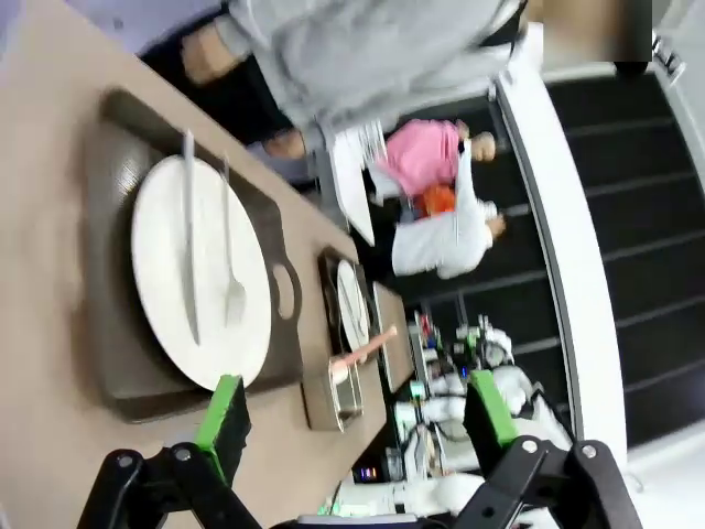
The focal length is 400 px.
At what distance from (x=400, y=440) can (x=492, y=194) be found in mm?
3312

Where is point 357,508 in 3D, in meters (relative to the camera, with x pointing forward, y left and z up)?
(0.996, -0.017, -0.674)

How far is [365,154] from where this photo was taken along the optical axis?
2.136 m

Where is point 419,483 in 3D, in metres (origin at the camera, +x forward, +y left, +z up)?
(1.039, -0.197, -0.617)

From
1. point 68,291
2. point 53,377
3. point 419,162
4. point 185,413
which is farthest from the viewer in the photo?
point 419,162

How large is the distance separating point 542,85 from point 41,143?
5.285 m

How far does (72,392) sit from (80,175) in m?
0.175

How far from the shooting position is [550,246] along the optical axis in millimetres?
4100

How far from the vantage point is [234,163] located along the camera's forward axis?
57.1 cm

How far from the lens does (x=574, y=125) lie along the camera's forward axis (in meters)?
4.099

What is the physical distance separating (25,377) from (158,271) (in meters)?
0.167

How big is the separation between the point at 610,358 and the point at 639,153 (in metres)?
2.484

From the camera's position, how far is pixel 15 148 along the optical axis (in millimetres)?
207

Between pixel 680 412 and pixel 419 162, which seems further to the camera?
pixel 680 412

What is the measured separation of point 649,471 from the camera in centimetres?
298.2

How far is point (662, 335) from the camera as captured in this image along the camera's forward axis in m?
3.480

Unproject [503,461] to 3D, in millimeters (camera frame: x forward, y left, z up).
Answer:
(92, -40, -50)

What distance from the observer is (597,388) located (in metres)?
3.648

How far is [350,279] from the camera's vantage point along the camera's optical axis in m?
1.071

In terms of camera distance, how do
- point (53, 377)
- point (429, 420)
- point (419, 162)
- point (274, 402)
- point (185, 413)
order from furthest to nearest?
1. point (419, 162)
2. point (429, 420)
3. point (274, 402)
4. point (185, 413)
5. point (53, 377)

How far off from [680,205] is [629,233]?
87.9cm

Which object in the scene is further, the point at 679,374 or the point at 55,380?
the point at 679,374

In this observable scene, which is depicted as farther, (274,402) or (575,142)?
(575,142)
